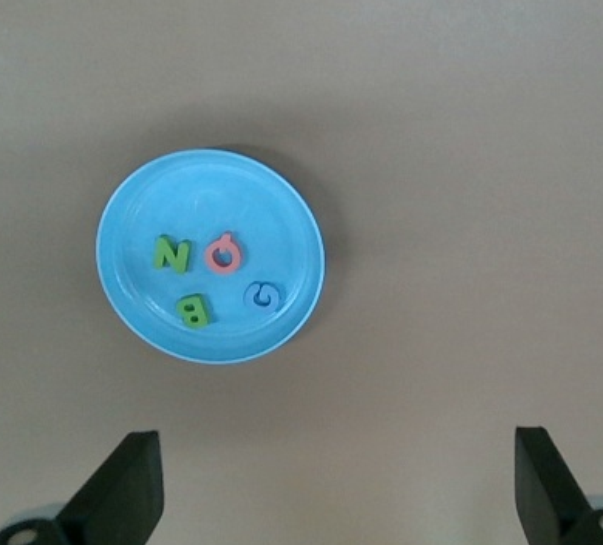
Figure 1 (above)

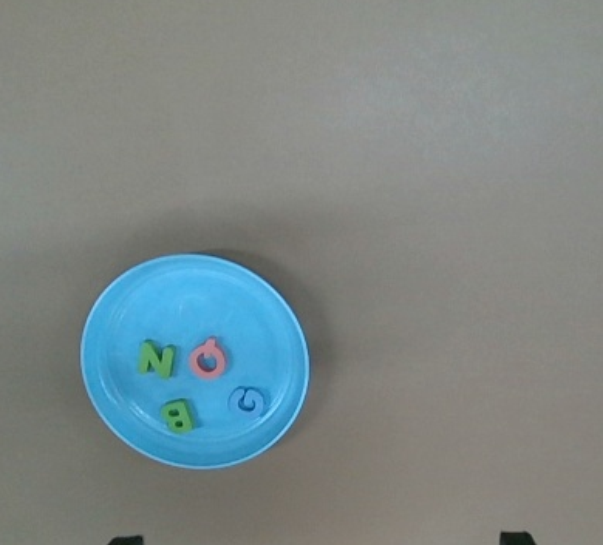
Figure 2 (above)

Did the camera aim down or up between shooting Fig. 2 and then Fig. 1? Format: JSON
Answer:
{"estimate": "down"}
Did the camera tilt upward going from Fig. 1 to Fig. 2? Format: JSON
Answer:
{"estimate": "yes"}
